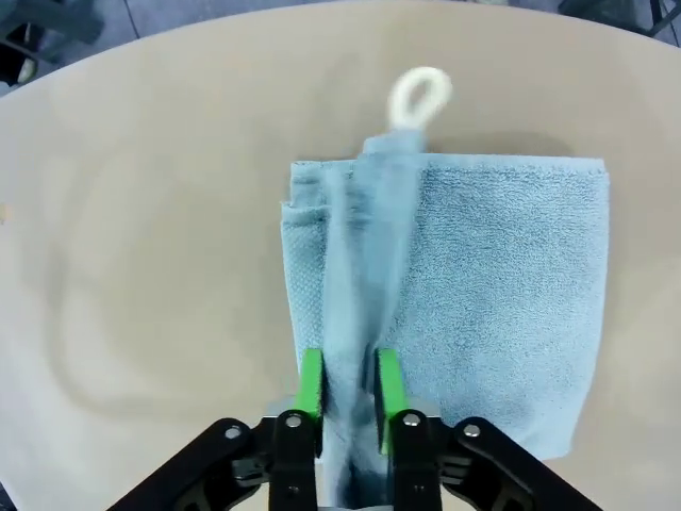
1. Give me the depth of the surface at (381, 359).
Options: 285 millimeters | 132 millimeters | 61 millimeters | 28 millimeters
132 millimeters
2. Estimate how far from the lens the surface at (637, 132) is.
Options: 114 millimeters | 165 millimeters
165 millimeters
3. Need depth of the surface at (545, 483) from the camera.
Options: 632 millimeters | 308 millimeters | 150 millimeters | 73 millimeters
73 millimeters
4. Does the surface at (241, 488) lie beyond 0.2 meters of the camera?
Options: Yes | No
No
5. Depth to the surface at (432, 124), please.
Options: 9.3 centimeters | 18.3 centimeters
18.3 centimeters
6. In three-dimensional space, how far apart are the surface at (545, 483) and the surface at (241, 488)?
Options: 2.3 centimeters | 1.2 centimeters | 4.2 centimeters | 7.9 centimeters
7.9 centimeters
